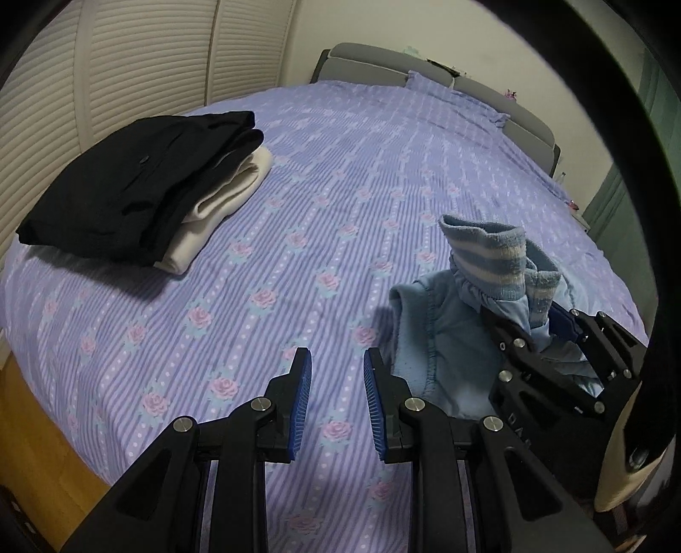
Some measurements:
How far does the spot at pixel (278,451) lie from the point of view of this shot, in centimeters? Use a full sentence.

In camera coordinates, the spot at pixel (278,451) has a depth of 6.6cm.

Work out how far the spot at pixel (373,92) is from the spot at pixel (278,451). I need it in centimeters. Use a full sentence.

The estimated distance from the spot at pixel (278,451) to the spot at pixel (373,92) is 151.7cm.

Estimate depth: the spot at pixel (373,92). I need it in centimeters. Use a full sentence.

From the viewpoint of this photo, the spot at pixel (373,92) is 109.5cm away.

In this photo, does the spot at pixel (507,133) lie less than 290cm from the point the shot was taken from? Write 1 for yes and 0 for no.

1

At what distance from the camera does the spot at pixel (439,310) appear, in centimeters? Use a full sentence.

The distance between the lens and the spot at pixel (439,310) is 18.7cm.

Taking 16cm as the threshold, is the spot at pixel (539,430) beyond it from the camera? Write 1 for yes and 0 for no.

0

